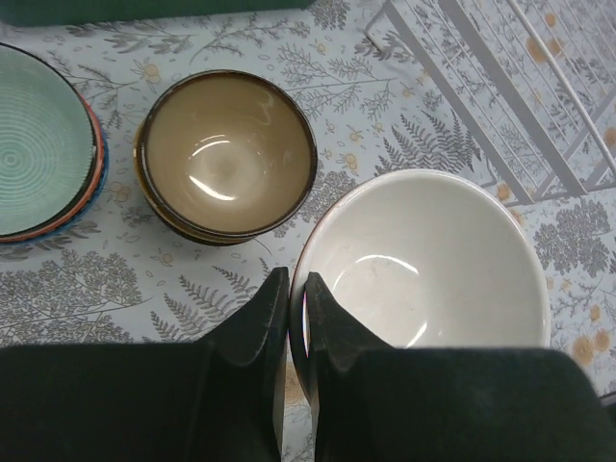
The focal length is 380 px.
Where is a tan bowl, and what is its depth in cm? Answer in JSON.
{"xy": [225, 149], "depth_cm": 28.7}
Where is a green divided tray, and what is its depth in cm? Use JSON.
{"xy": [26, 14], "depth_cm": 27.8}
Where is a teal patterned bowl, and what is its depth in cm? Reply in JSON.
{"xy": [48, 146], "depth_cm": 25.7}
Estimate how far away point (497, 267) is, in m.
0.17
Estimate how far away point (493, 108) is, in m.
0.46
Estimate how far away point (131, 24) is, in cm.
32.2
